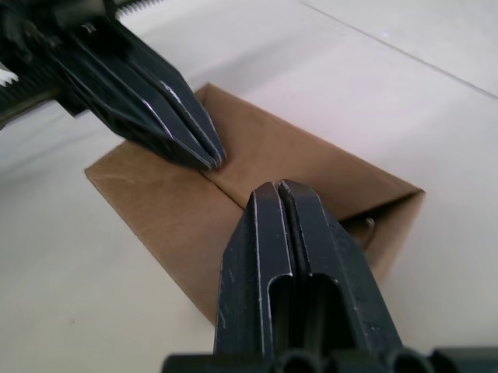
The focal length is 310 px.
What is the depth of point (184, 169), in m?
0.119
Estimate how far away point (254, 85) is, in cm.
22.4
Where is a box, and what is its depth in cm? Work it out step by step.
Pixel: (184, 213)
Endpoints: (195, 304), (286, 122)
Apparent size = √((286 − 195)² + (304 − 122)²) = 203 px
Physical size ≈ 7.2 cm
Distance = focal length × physical size / apparent size = 310 × 7.2 / 203 = 11.0 cm
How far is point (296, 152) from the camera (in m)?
0.112
